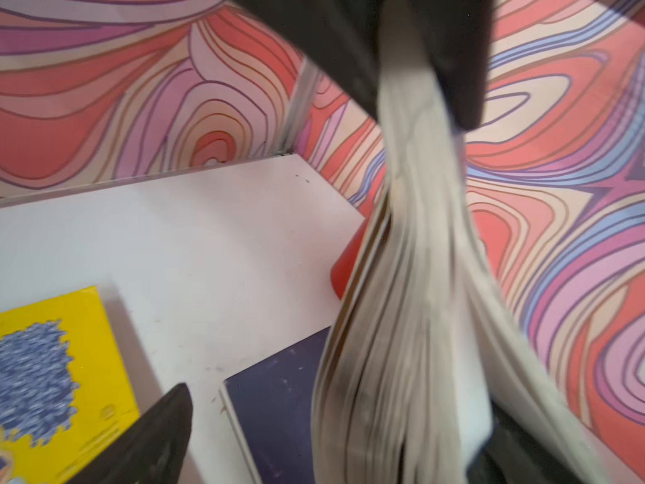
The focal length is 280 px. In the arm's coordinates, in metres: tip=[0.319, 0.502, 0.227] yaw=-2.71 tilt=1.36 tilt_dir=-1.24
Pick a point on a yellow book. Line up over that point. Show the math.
Yellow book: at (36, 400)
Where the gripper would land: below the picture
Offset right in the picture ≈ -0.140 m
Offset up in the picture ≈ 0.039 m
Picture right, in the arm's axes = (cos(yaw), sin(yaw)) = (cos(-2.71), sin(-2.71)) = (-0.908, -0.418)
Picture up, in the arm's axes = (-sin(yaw), cos(yaw)) = (0.418, -0.908)
Move = offset right × picture right + offset up × picture up = -0.140 × (-0.908, -0.418) + 0.039 × (0.418, -0.908) = (0.143, 0.023) m
Target = tip + move = (0.319, 0.502) + (0.143, 0.023) = (0.462, 0.525) m
Distance to move = √(0.143² + 0.023²) = 0.145 m
Lined up before the move (within 0.02 m)? 0.145 ≥ 0.02, so no
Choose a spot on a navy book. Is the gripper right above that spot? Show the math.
Navy book: at (267, 393)
Where the gripper would land: below the picture
Offset right in the picture ≈ 0.025 m
Offset up in the picture ≈ 0.083 m
Picture right, in the arm's axes = (cos(yaw), sin(yaw)) = (cos(-2.71), sin(-2.71)) = (-0.908, -0.418)
Picture up, in the arm's axes = (-sin(yaw), cos(yaw)) = (0.418, -0.908)
Move = offset right × picture right + offset up × picture up = 0.025 × (-0.908, -0.418) + 0.083 × (0.418, -0.908) = (0.012, -0.086) m
Target = tip + move = (0.319, 0.502) + (0.012, -0.086) = (0.331, 0.416) m
Distance to move = √(0.012² + (-0.086)²) = 0.087 m
Lined up (within 0.02 m)? 0.087 ≥ 0.02, so no
